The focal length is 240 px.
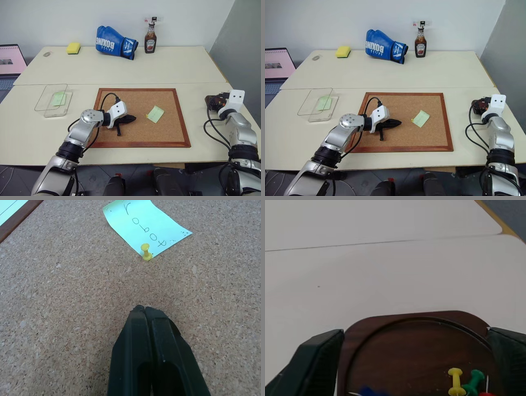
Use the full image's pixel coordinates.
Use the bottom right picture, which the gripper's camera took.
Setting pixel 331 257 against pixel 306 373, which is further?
pixel 331 257

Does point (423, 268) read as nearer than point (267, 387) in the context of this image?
No

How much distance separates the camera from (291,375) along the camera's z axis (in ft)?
0.203

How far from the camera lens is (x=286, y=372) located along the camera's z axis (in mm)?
63

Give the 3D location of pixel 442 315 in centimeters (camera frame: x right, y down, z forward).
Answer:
(3.7, 1.4, 18.7)

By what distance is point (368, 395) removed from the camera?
0.142 m

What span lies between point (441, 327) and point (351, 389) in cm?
8.0

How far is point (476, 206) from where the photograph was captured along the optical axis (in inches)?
13.54

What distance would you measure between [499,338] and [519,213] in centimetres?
44.8

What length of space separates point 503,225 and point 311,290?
24.8cm

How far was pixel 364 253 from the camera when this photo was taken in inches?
9.59

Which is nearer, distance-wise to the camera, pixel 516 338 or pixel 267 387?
pixel 267 387

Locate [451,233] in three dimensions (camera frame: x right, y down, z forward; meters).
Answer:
(0.065, -0.075, 0.285)

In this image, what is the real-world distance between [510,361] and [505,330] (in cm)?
1.4

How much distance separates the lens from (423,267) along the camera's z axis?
0.775 feet

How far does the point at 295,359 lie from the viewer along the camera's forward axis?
68 millimetres

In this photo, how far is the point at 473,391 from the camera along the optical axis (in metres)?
0.145
